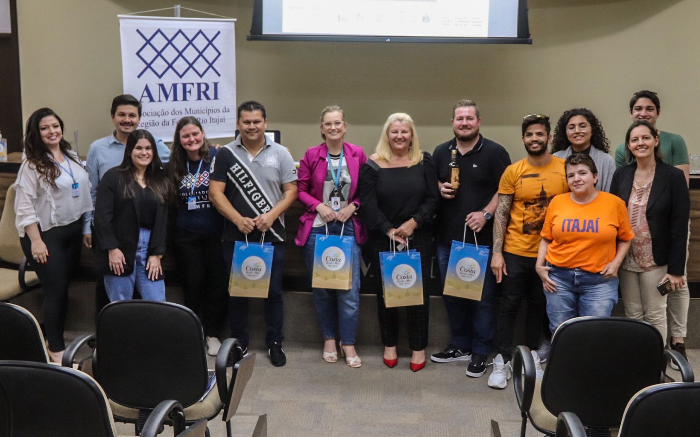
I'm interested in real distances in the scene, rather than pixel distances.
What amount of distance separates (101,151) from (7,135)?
102 inches

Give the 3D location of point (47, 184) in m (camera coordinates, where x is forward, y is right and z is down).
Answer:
(3.67, -1.65, -0.18)

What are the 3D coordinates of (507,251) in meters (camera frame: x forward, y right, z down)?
(3.73, 0.87, 0.18)

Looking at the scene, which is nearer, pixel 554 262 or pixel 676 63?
pixel 554 262

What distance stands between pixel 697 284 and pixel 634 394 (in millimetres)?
2112

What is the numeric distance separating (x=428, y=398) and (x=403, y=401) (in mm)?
143

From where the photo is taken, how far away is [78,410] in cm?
183

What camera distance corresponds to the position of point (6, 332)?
2.39 meters

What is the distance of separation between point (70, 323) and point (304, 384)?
180 centimetres

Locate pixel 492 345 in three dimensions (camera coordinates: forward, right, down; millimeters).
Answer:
(4122, 865, 775)

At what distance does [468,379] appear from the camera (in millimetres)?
3884

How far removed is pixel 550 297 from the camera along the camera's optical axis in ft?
11.3

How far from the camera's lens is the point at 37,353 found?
2.38 metres

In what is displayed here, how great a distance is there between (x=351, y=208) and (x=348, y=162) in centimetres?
27

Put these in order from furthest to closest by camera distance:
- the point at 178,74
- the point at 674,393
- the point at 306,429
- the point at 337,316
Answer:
the point at 178,74
the point at 337,316
the point at 306,429
the point at 674,393

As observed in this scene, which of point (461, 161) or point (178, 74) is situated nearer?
point (461, 161)

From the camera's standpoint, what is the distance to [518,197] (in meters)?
3.62

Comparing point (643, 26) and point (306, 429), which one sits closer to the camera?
point (306, 429)

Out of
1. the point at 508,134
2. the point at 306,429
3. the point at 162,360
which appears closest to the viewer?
the point at 162,360

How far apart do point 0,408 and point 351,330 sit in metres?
2.53

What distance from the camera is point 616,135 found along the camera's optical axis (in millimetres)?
5929

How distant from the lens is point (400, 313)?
14.0ft

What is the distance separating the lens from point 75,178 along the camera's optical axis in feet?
12.4
